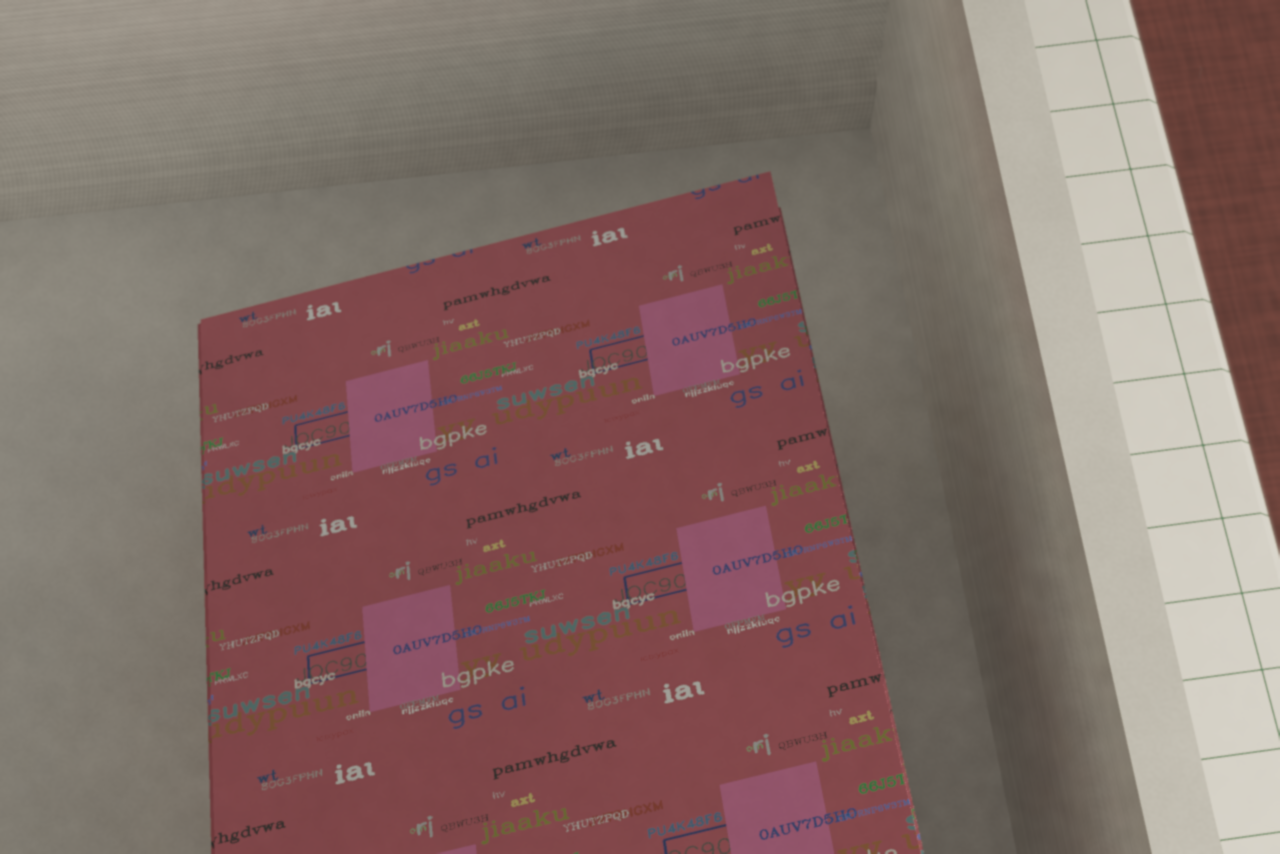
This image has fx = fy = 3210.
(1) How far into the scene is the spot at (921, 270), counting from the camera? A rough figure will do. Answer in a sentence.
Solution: The spot at (921, 270) lies at roughly 68 centimeters from the camera.
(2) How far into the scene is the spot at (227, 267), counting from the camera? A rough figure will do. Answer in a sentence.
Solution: The spot at (227, 267) lies at roughly 71 centimeters from the camera.
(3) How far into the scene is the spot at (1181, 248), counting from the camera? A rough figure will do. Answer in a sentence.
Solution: The spot at (1181, 248) lies at roughly 72 centimeters from the camera.
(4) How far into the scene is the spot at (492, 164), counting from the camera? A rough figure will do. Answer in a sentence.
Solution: The spot at (492, 164) lies at roughly 72 centimeters from the camera.
